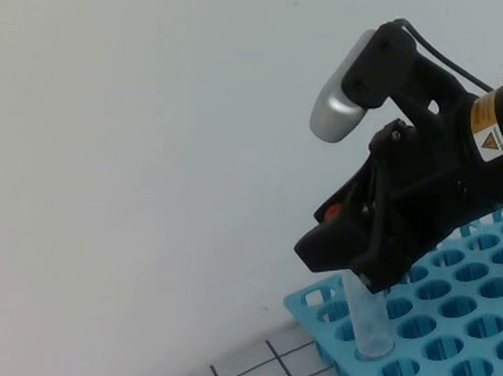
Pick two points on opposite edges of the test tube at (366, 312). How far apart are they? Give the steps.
True size ≈ 2.5 cm
Opposite edges: (350, 316), (386, 308)
Size in pixels = √((386 − 350)² + (316 − 308)²) = 37 px
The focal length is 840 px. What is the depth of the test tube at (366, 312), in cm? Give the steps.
Depth = focal length × true size / size in pixels = 840 × 2.5 / 37 = 56.8 cm
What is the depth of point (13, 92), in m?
0.589
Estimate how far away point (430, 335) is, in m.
0.552
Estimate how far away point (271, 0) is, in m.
0.653
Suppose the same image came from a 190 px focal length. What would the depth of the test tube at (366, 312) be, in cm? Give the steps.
Depth = focal length × true size / size in pixels = 190 × 2.5 / 37 = 12.8 cm
